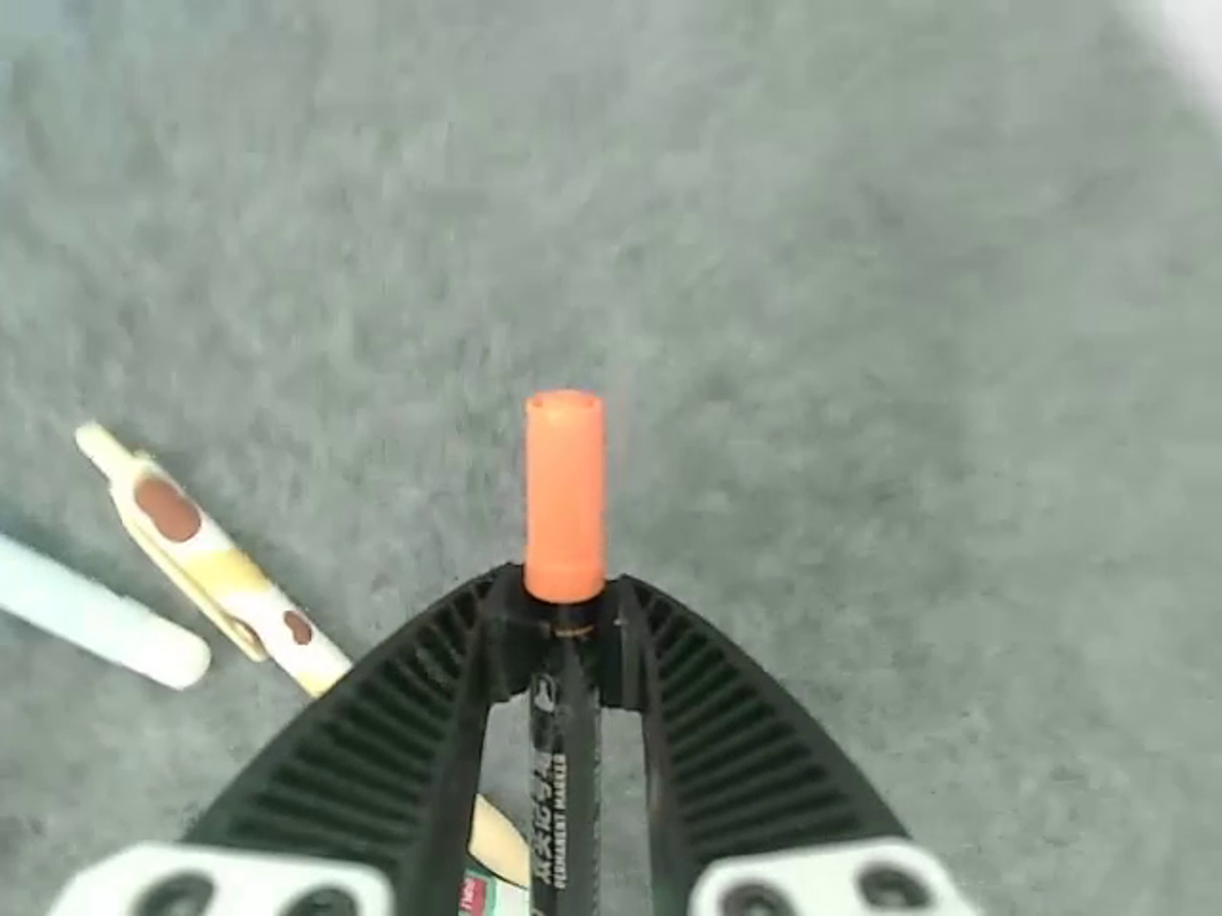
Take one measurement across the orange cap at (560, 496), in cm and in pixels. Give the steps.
Actual span: about 1.1 cm
Endpoints: (526, 497), (604, 496)
Span in pixels = sqrt((604 - 526)^2 + (497 - 496)^2) = 78 px
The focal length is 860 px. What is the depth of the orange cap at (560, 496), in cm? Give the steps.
Depth = focal length * actual span / span in pixels = 860 * 1.1 / 78 = 12.1 cm
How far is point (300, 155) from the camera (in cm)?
19.9
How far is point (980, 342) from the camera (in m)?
0.254
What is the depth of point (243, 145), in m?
0.196
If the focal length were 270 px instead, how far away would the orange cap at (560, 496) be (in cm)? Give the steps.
Depth = focal length * actual span / span in pixels = 270 * 1.1 / 78 = 3.8 cm
